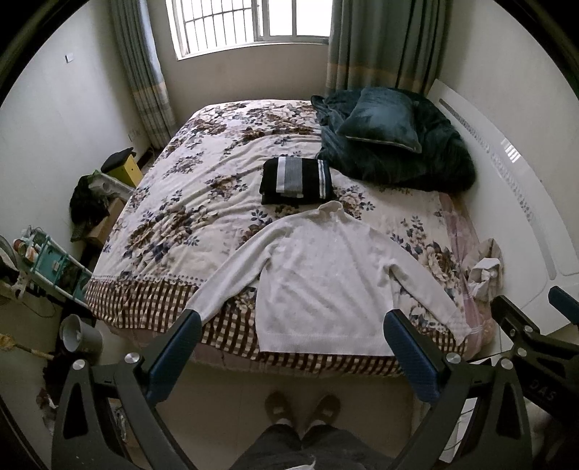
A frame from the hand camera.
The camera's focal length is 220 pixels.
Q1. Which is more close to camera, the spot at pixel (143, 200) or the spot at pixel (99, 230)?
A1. spot at pixel (143, 200)

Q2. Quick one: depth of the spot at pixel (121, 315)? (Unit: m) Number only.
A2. 0.67

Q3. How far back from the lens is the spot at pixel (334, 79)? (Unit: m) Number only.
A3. 1.43

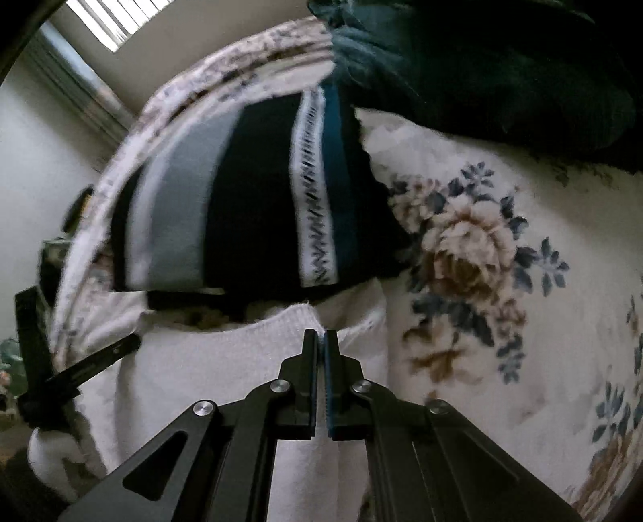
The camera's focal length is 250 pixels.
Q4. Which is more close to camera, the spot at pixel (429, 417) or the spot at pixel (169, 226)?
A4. spot at pixel (429, 417)

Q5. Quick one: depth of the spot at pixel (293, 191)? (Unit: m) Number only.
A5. 0.21

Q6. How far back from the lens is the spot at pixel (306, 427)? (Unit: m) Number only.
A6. 0.07

